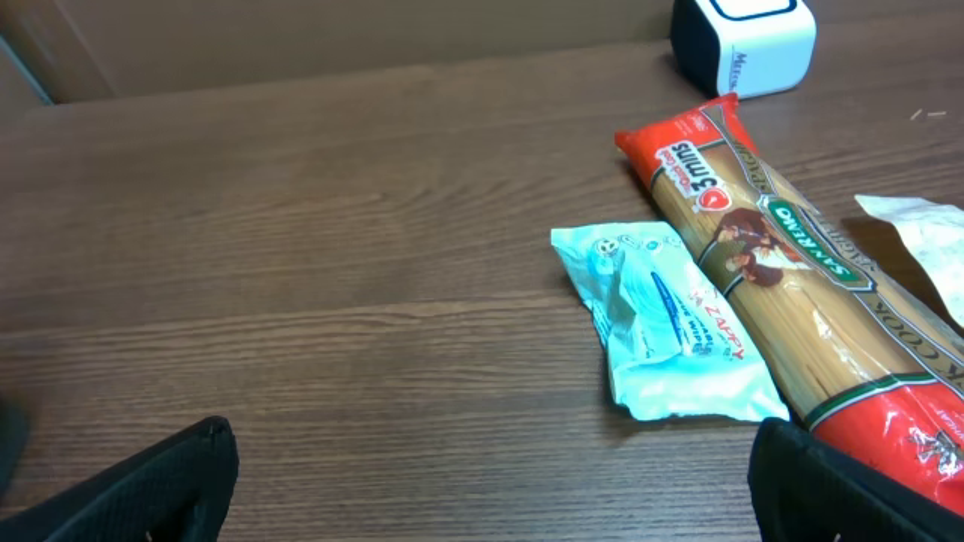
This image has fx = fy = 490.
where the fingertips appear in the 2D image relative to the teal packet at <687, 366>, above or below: Below.
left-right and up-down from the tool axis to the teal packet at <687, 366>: 9.8 centimeters right and 7.1 centimeters down.
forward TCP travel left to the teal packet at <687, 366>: 12.0 centimeters.
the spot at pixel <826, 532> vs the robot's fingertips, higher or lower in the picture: Lower.
